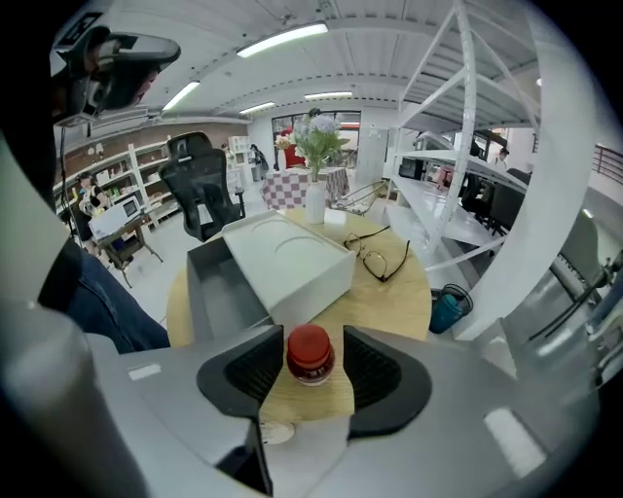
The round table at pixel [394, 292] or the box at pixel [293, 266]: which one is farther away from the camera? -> The round table
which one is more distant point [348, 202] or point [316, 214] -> Point [348, 202]
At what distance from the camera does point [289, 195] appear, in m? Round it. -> 1.32m
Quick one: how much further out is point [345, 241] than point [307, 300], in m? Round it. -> 0.18m
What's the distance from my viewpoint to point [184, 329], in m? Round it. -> 0.19m
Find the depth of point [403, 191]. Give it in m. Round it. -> 1.35m
